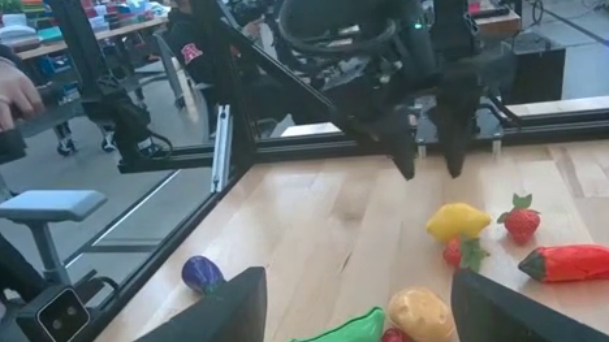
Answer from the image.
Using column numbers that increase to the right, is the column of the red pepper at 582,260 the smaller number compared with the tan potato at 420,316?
No.
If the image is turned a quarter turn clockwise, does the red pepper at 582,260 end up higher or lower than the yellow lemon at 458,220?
Lower.
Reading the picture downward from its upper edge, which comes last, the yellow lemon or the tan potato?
The tan potato.
